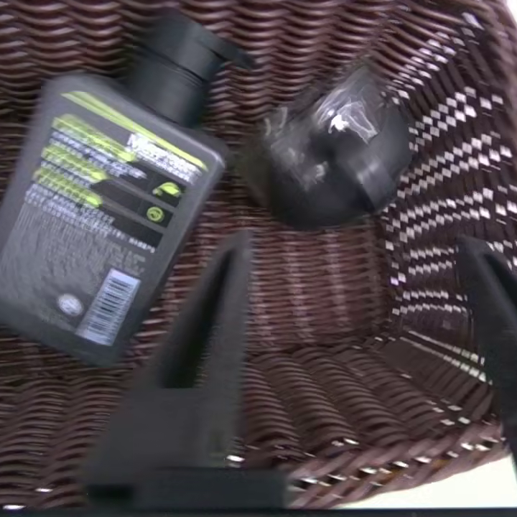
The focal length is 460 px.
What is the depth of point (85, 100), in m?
0.17
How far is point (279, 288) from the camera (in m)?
0.25
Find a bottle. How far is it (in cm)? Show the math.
Location: (53, 302)
Endpoints: (24, 143), (199, 213)
Span in the image = √((199 − 24)² + (213 − 143)²) = 188 px
Real span ≈ 6.9 cm
Depth = focal length × real span / span in the image = 460 × 6.9 / 188 = 16.9 cm
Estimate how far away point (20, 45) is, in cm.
18.6
